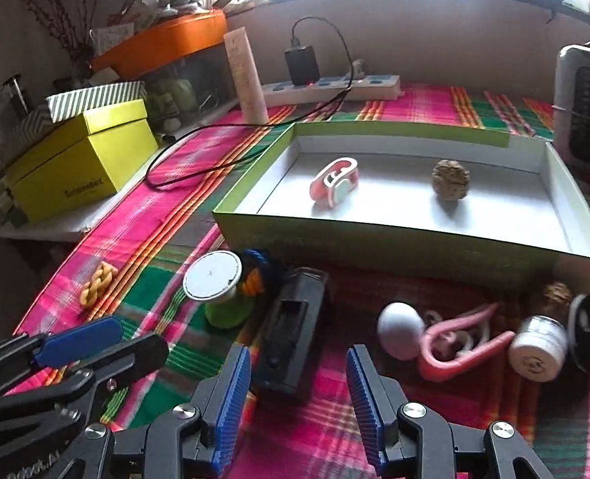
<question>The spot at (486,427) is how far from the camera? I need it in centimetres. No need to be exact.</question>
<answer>Approximately 9 cm.</answer>
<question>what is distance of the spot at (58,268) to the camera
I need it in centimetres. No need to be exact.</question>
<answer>Approximately 27 cm.</answer>
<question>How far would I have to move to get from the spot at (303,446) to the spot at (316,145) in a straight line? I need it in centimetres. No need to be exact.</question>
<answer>Approximately 26 cm.</answer>
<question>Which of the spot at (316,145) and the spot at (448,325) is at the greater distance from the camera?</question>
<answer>The spot at (316,145).</answer>
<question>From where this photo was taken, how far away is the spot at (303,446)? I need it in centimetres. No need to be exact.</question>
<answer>Approximately 11 cm.</answer>
